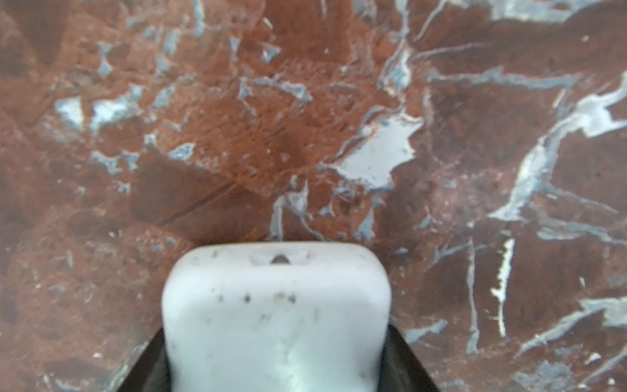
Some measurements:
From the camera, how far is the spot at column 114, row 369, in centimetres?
10.3 centimetres
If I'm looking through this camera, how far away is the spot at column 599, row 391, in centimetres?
12.9 centimetres
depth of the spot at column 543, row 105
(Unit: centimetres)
8.3 centimetres
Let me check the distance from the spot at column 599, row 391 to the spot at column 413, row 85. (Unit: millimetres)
121 millimetres
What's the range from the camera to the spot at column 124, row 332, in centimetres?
9.8 centimetres
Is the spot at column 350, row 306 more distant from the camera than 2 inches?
yes
